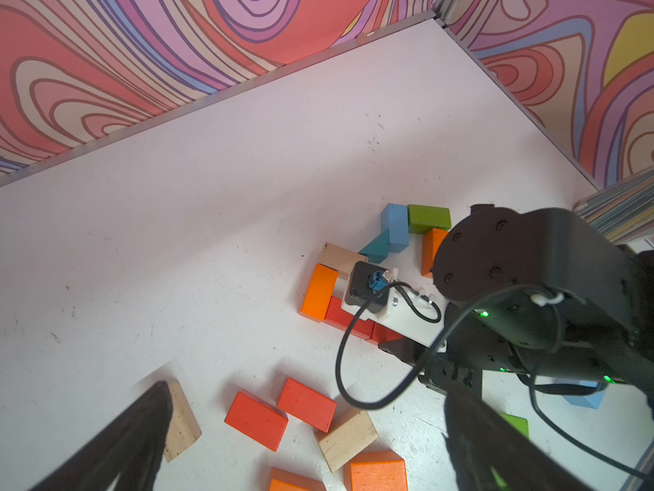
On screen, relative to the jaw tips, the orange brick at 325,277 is higher.
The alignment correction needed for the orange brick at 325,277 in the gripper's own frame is 3 cm right and 10 cm down.
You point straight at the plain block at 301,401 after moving 0 cm left and 18 cm down.
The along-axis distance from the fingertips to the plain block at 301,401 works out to 12 cm.
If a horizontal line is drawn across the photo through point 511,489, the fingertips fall above it.
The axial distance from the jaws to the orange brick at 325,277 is 22 cm.
